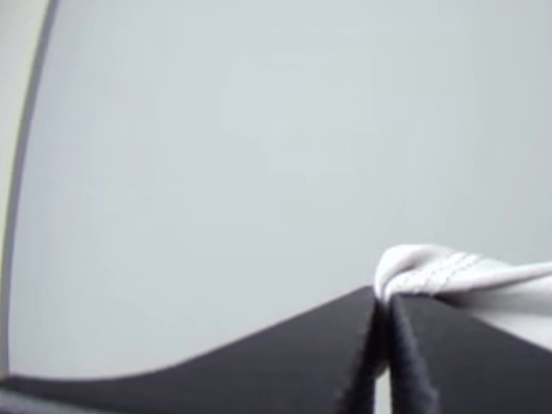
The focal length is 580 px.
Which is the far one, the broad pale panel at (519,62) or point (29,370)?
point (29,370)
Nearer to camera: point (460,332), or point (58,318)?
point (460,332)
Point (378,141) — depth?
69.6 cm
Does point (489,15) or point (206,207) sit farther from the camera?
point (206,207)
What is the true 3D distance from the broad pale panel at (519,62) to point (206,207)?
44.7 cm
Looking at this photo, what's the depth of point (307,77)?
73.2 cm
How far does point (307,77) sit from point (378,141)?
12.9 cm
